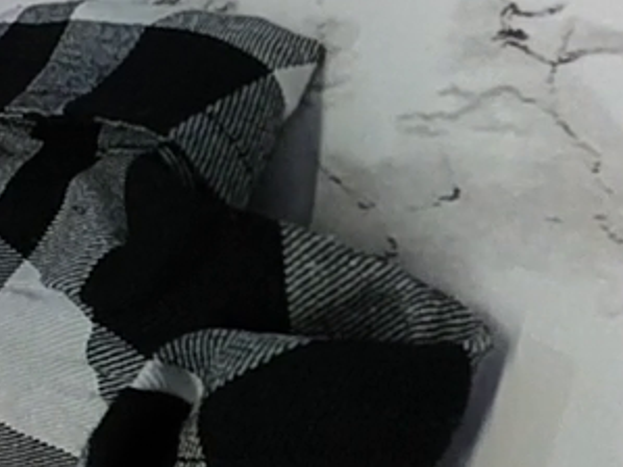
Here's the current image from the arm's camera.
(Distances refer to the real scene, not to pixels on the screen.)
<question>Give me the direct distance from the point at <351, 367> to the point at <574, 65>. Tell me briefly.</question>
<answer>~5.4 cm</answer>
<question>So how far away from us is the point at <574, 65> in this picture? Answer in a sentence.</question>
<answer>It's about 10.0 cm away.</answer>
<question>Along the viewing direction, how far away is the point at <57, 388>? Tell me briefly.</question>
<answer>Roughly 13.1 cm from the viewpoint.</answer>
